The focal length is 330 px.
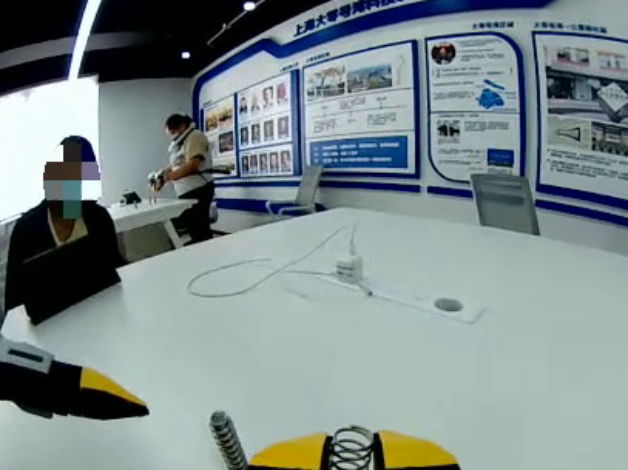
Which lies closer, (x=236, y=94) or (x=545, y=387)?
(x=545, y=387)

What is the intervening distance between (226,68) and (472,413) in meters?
4.411

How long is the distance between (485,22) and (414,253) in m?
1.977

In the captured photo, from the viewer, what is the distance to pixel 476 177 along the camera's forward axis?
1.242 m

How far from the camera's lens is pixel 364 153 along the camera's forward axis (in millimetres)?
2556

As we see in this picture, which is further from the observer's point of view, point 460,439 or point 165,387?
point 165,387

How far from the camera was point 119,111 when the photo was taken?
3732mm

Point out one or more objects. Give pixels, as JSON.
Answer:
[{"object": "spring", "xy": [349, 466]}]

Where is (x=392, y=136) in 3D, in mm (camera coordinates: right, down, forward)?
(574, -764, 2339)

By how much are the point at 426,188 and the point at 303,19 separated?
6.868 ft

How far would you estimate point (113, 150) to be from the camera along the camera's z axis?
3.773 metres

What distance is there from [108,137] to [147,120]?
0.621 metres

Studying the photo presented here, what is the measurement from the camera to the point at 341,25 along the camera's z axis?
7.920 feet

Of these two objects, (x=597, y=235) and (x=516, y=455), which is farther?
(x=597, y=235)

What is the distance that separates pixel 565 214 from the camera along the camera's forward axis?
154.4cm

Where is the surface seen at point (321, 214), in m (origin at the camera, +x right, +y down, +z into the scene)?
(0.026, -0.071, 1.145)

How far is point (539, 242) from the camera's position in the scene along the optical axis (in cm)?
71.2

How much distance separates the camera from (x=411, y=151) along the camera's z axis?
2259 millimetres
